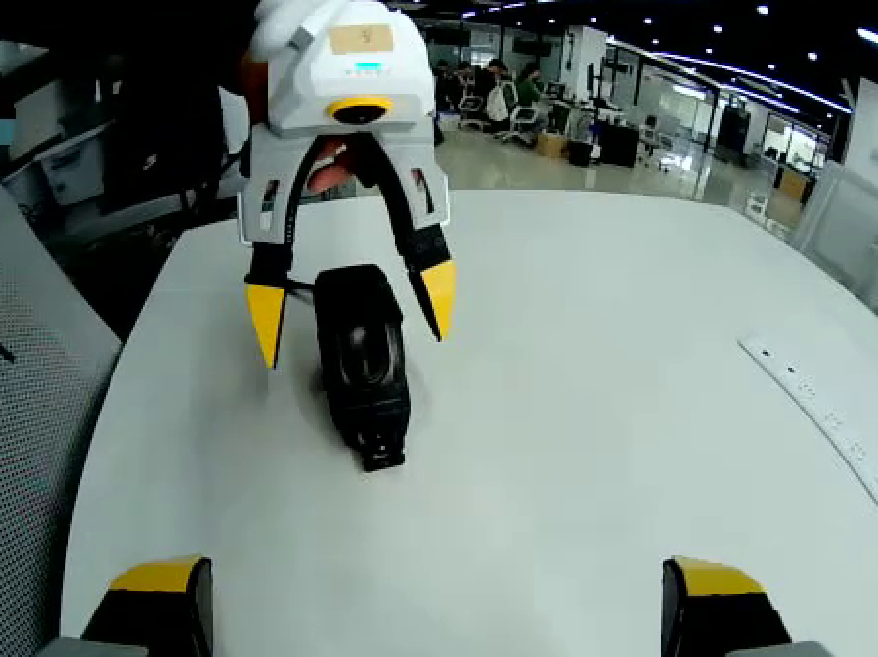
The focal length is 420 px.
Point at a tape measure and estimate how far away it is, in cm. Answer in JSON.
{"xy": [368, 360], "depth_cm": 21.2}
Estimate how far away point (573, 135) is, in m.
3.977
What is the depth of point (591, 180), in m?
3.385
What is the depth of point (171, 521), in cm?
19.2
